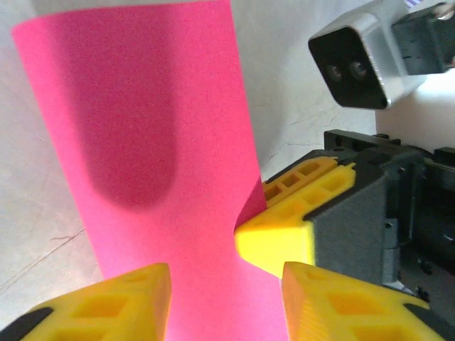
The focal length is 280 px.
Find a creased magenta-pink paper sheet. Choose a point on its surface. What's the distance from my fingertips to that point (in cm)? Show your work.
Where the fingertips would meet: pixel (225, 277), depth ≈ 9.3 cm
Creased magenta-pink paper sheet: pixel (138, 84), depth ≈ 10.0 cm
Forward = object depth − fingertip depth = 10.0 − 9.3 = 0.7 cm
Right of the fingertips ≈ -3.1 cm
Down from the fingertips ≈ -6.6 cm
Distance = √(forward² + right² + down²) = √(0.7² + (-3.1)² + (-6.6)²) = 7.3 cm
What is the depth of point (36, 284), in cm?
10.8
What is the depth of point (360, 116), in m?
0.358
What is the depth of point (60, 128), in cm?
10.1
